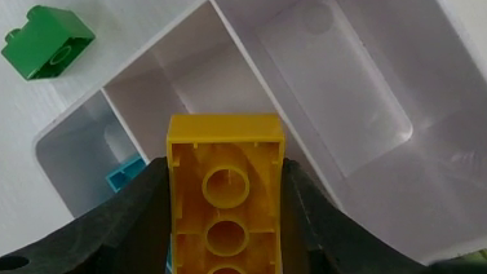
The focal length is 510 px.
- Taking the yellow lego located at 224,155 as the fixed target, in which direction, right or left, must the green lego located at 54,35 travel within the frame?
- right
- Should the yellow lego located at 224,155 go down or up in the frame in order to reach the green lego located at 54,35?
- up
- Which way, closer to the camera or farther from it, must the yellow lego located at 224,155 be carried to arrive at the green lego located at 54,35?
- farther
